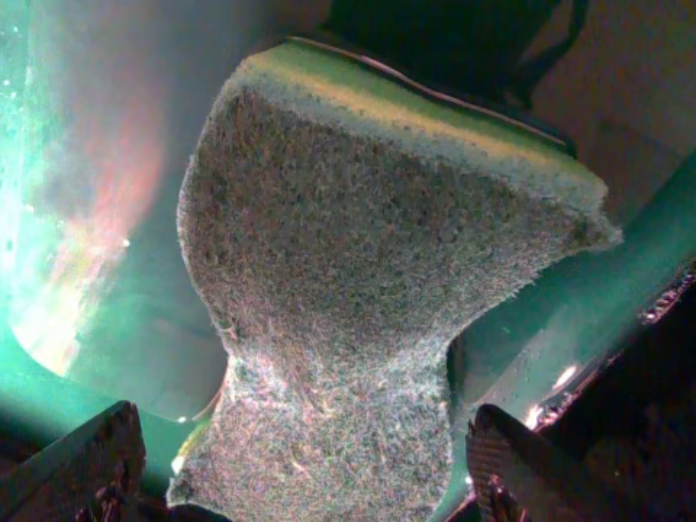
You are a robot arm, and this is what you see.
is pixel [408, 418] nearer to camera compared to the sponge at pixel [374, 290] no
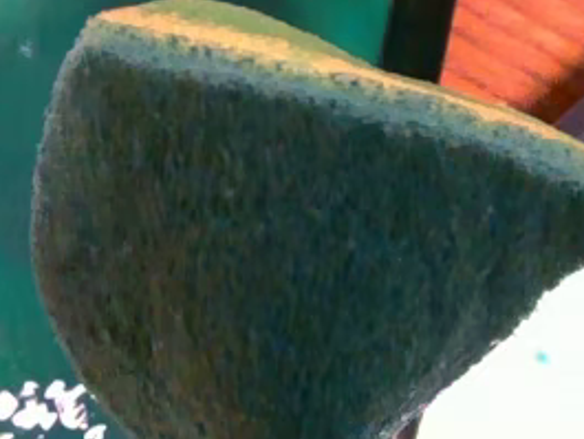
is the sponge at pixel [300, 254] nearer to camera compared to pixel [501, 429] yes
